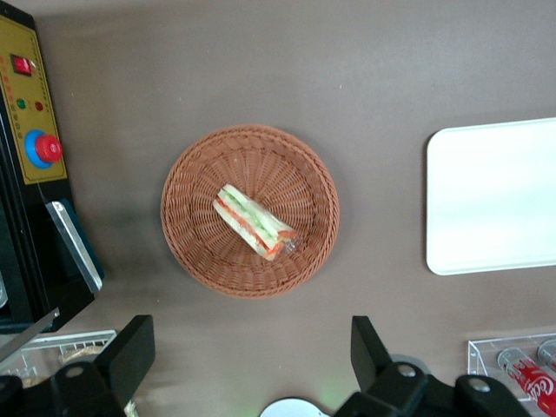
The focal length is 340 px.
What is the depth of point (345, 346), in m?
0.679
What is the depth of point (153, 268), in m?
0.641
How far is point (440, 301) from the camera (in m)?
0.651
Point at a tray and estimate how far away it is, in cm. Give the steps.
Pixel: (495, 196)
Opposite edges: (490, 124), (490, 271)
Span in pixels = 271 - 124 = 147 px
True span ≈ 27.0 cm
Distance from the camera = focal length · true span / span in pixels = 340 · 27.0 / 147 = 62.4 cm
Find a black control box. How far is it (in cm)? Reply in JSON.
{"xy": [25, 155], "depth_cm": 47.7}
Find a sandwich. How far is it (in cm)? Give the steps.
Pixel: (255, 220)
Opposite edges: (242, 238), (264, 208)
Span in pixels = √((264 - 242)² + (238 - 208)²) = 37 px
True span ≈ 5.6 cm
Distance from the camera = focal length · true span / span in pixels = 340 · 5.6 / 37 = 51.5 cm
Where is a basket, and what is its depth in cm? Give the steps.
Pixel: (200, 183)
Opposite edges: (160, 211), (339, 211)
Span in pixels = 339 - 160 = 179 px
True span ≈ 29.3 cm
Distance from the camera = focal length · true span / span in pixels = 340 · 29.3 / 179 = 55.7 cm
